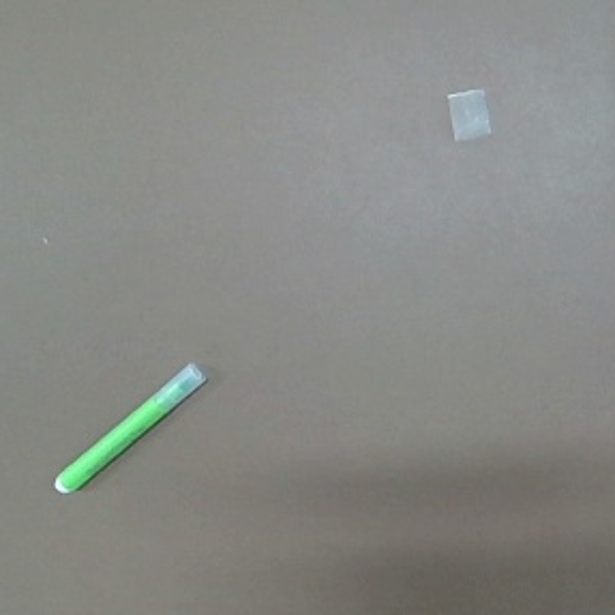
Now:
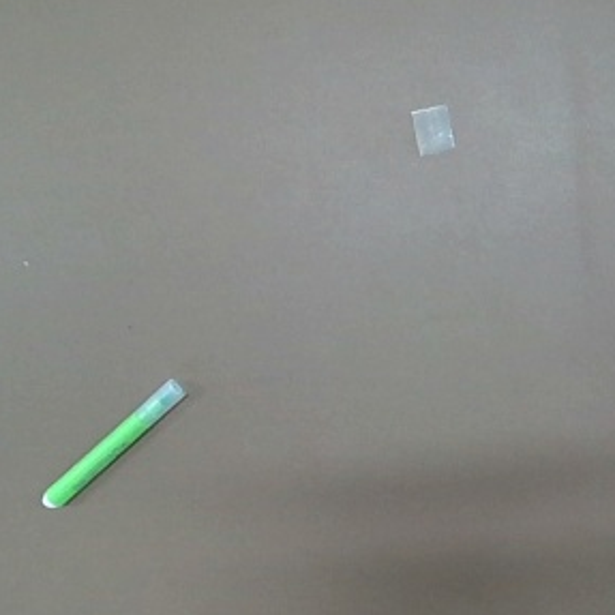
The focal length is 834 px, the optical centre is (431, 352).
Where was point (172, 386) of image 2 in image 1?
[192, 371]
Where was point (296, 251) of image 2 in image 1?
[324, 236]
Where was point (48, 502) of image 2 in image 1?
[60, 487]
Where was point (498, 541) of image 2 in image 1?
[523, 539]
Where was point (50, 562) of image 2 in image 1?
[60, 549]
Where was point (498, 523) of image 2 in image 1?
[523, 521]
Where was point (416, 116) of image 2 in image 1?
[452, 100]
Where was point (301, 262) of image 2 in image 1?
[328, 247]
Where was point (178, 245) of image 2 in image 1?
[203, 226]
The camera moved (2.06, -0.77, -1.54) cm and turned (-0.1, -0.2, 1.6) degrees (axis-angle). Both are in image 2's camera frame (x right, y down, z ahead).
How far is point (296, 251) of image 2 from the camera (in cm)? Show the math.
Same point in image 1: (324, 236)
Lens distortion: small
Corrected for the turn = (324, 236) rotated by (0.1, 0.2, -1.6) degrees = (324, 238)
Parallax in x = 324 - 296 = 28 px
Pixels from centre = 324 - 431 = -107 px
Depth = (focal length * move right - pixels from centre * move ahead) / parallax = (834 * 2.06 - (-107) * (-1.54)) / 28 = (1718.04 - 164.78) / 28 = 1553.26 / 28 = 55.5 cm
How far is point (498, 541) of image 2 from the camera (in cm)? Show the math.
Same point in image 1: (523, 539)
Lens distortion: small
Corrected for the turn = (523, 539) rotated by (0.1, 0.2, -1.6) degrees = (531, 535)
Parallax in x = 531 - 498 = 33 px
Pixels from centre = 531 - 431 = 100 px
Depth = (focal length * move right - pixels from centre * move ahead) / parallax = (834 * 2.06 - 100 * (-1.54)) / 33 = (1718.04 - (-154)) / 33 = 1872.04 / 33 = 56.7 cm
